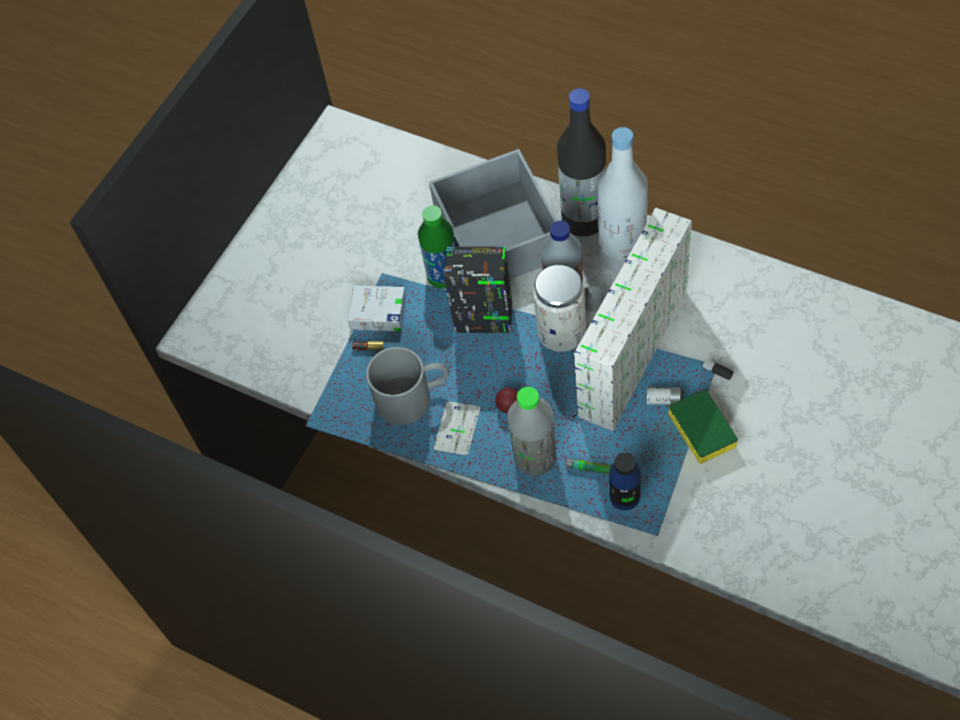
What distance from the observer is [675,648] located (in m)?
2.67

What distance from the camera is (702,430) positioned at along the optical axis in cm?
206.2

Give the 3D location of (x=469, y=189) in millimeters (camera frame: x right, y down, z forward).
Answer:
(-18, -287, 2335)

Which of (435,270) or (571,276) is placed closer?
(571,276)

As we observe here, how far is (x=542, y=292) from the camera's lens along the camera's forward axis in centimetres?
208.0

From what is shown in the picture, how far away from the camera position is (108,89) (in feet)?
11.67

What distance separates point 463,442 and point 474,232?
0.40 meters

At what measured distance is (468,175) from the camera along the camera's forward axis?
230.4cm

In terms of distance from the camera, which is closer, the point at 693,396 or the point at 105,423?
the point at 105,423

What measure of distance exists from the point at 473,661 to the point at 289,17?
43.58 inches

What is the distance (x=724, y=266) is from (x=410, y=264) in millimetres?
514

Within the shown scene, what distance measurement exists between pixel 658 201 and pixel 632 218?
1114 millimetres

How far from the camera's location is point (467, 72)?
3477mm

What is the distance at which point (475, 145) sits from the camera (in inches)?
132.01

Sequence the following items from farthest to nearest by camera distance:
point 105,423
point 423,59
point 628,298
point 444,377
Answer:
1. point 423,59
2. point 444,377
3. point 628,298
4. point 105,423

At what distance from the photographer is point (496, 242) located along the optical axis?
7.564 ft

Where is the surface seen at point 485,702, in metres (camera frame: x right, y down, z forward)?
(0.008, 0.477, 1.933)
